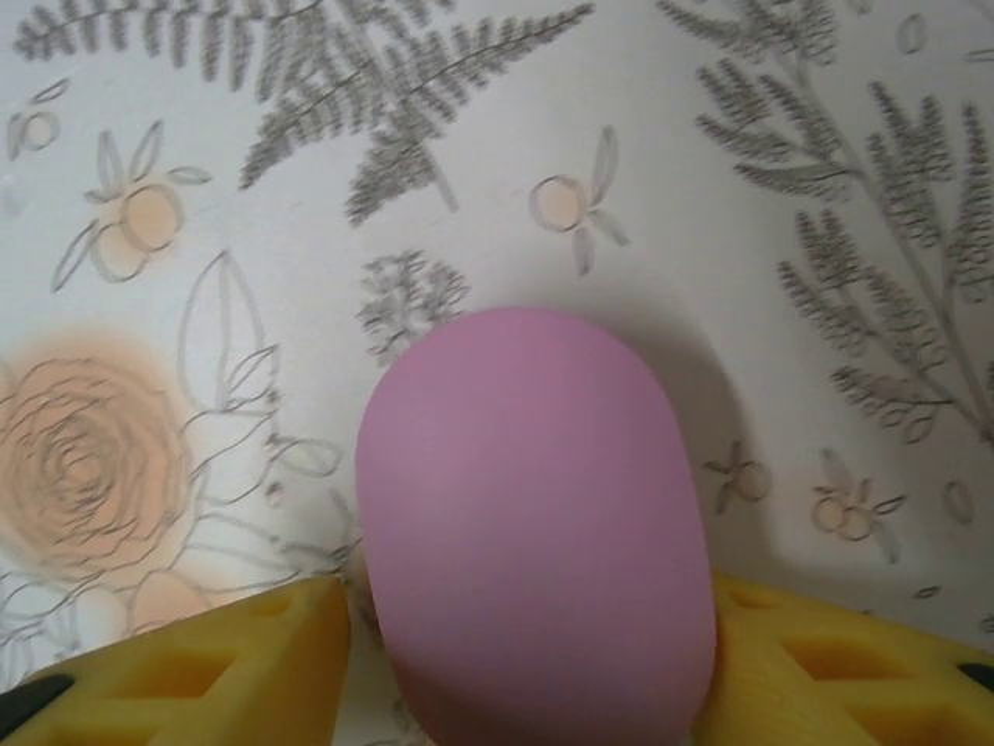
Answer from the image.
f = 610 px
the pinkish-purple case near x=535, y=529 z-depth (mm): 72
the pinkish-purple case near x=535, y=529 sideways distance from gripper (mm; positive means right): 3
